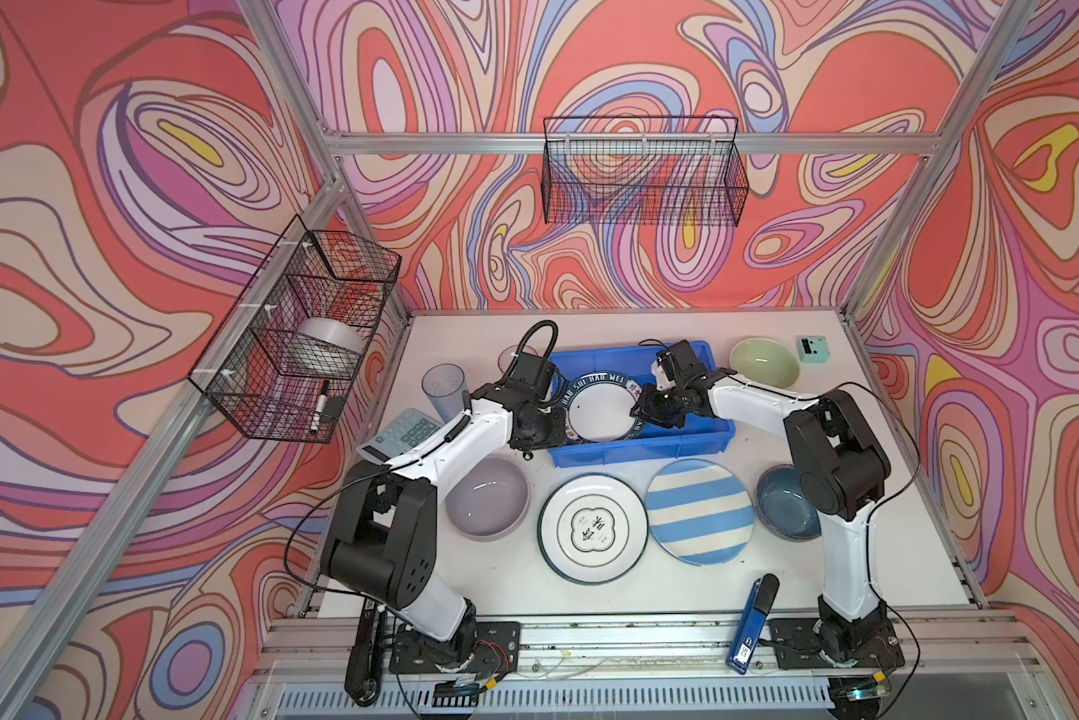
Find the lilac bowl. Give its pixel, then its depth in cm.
(492, 502), 86.9 cm
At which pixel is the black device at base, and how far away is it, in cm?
(363, 678), 66.9 cm
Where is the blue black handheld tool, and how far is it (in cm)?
(740, 655), 71.1 cm
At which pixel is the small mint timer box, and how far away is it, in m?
(814, 349), 1.135 m
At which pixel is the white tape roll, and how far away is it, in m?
(320, 345), 0.707 m
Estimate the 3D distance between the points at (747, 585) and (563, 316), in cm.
78.6
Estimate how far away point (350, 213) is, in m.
1.010
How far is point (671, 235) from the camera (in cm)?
112.9
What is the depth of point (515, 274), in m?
1.194
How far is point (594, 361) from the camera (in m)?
1.052
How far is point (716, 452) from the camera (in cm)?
96.9
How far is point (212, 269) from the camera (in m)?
0.666
